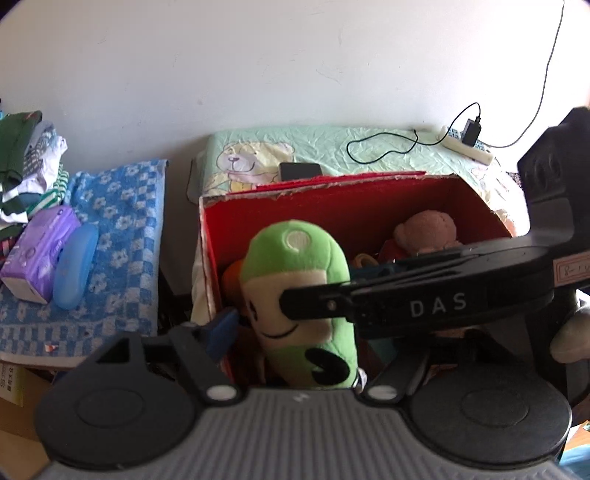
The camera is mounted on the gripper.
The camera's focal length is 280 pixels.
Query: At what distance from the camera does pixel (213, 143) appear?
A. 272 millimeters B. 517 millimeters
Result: B.
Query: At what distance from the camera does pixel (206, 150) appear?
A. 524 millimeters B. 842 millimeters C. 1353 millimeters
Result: A.
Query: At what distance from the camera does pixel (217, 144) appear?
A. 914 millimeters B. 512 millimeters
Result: B.
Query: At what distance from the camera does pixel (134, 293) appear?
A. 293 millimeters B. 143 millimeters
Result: A.
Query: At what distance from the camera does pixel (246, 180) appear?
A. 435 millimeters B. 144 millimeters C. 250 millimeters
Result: A.
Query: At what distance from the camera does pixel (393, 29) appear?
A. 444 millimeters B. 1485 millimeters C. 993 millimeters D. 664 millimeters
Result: A.
